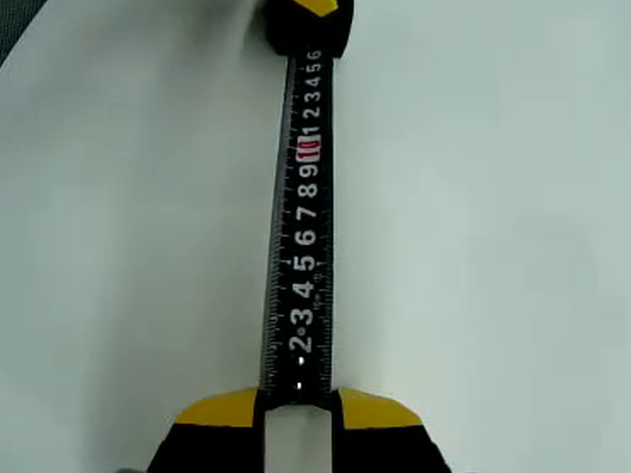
Question: In this picture, how far from the camera is the tape measure at (295, 378)? (Unit: cm) Round it.
Answer: Around 11 cm.

Question: What's the tape measure at (295, 378)'s width? (Unit: cm) Round it.
Answer: My estimate is 2 cm.

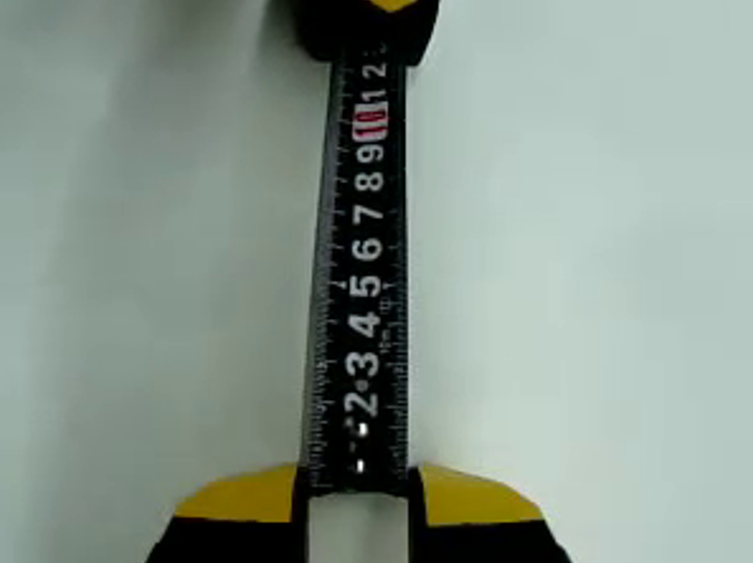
Question: In this picture, how far from the camera is the tape measure at (353, 437)? (Unit: cm) Round it.
Answer: Around 11 cm.

